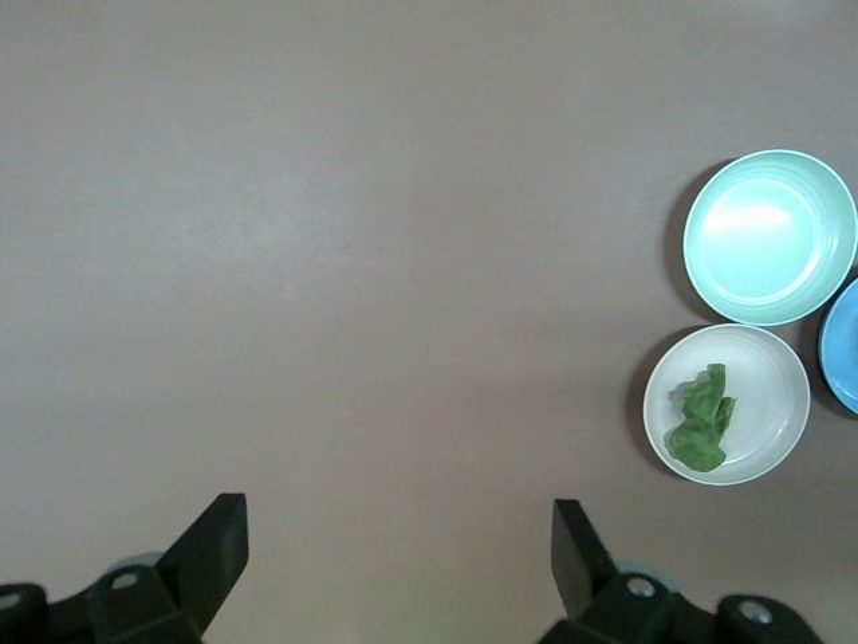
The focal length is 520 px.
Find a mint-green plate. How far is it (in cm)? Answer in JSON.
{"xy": [772, 222], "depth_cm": 60.1}
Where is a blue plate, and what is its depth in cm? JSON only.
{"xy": [838, 336], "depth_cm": 60.8}
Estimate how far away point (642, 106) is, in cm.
59.2
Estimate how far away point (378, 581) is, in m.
0.669
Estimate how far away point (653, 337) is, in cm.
62.7
